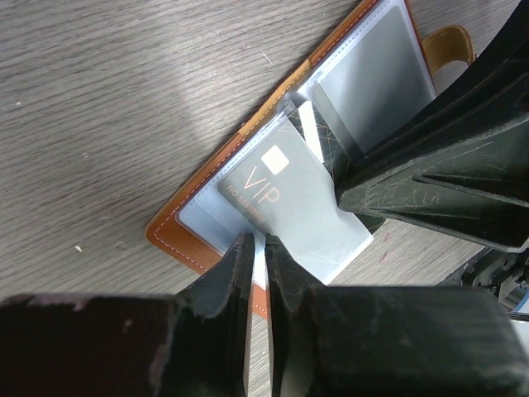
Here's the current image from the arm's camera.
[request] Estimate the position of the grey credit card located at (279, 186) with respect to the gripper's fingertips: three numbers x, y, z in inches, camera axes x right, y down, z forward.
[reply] (0.4, -1.0, -0.1)
